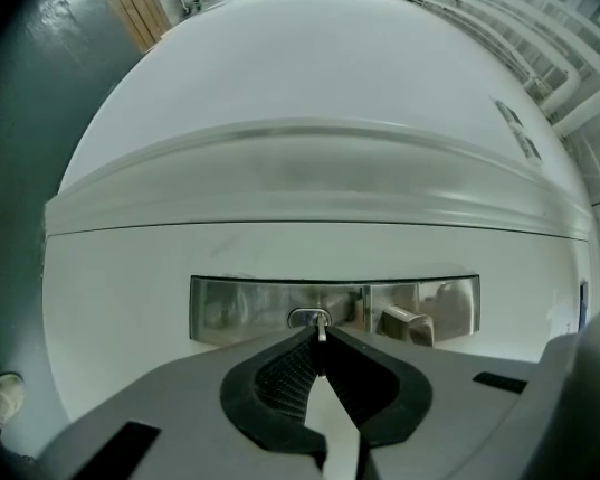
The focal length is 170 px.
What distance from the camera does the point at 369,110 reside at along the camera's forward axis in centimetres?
17.3

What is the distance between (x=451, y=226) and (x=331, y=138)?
0.172m

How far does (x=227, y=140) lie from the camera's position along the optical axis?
6.85 inches

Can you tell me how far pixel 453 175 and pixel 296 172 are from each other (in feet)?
0.609

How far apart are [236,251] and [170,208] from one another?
0.104m

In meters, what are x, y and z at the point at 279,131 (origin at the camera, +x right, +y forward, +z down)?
(-0.024, 0.171, -0.120)

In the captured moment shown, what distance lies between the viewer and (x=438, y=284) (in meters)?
0.137

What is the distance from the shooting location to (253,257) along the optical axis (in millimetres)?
160

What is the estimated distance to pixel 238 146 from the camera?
0.566 ft

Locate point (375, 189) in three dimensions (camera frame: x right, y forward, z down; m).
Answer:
(0.077, 0.159, -0.052)

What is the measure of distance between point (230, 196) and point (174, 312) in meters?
0.139

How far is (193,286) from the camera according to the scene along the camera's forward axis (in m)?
0.159

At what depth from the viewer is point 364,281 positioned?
0.481 feet

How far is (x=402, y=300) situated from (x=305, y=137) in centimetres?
19.5

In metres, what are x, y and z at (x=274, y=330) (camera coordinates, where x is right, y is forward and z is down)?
(-0.025, 0.144, 0.083)

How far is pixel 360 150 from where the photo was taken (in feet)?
0.525

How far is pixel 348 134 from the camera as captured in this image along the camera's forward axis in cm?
16.3

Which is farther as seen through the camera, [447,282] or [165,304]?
[165,304]

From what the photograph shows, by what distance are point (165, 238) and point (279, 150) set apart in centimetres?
16.3
